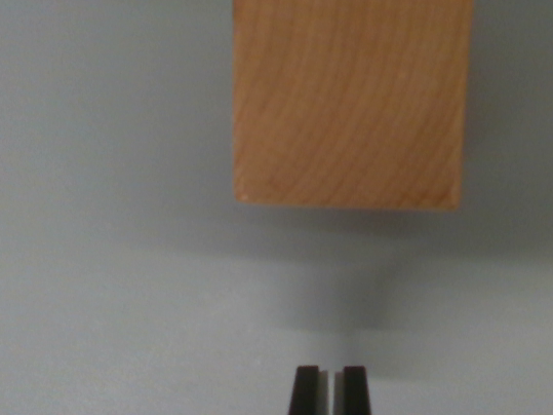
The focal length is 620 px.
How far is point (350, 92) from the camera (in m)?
0.116
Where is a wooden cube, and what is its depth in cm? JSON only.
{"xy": [350, 63], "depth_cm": 11.6}
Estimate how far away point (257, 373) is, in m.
0.167
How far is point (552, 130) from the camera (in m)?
0.159
